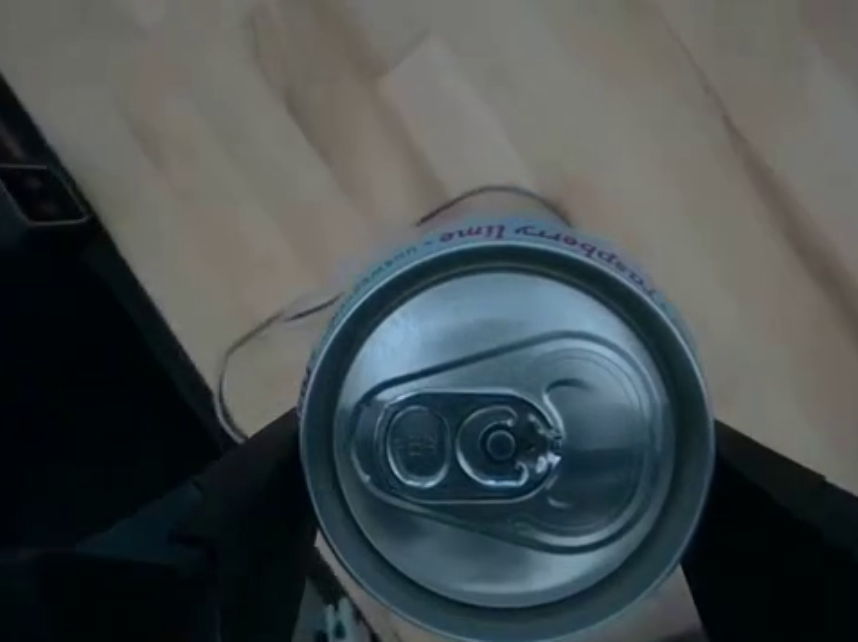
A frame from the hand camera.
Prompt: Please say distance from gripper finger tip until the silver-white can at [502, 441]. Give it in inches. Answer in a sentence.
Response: The separation between the fingertips and the silver-white can at [502, 441] measures 1.3 inches.

